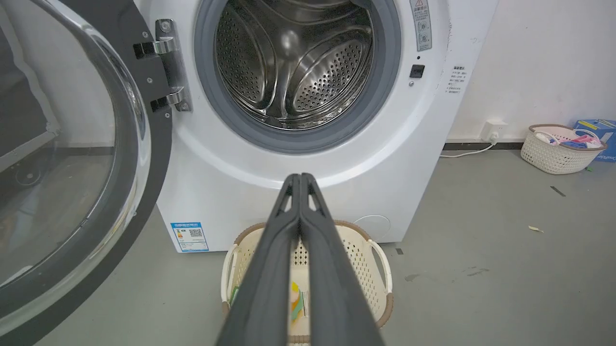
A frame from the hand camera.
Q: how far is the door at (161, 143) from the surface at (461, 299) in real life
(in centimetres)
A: Just about 73.0 centimetres.
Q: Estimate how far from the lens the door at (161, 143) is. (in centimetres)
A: 36.0 centimetres from the camera.
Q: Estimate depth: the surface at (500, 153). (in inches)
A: It's about 45.3 inches away.
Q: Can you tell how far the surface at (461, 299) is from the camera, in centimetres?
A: Estimated at 55.8 centimetres.
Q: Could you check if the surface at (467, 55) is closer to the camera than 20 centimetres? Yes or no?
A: No
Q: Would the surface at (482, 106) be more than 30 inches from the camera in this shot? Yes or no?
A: Yes
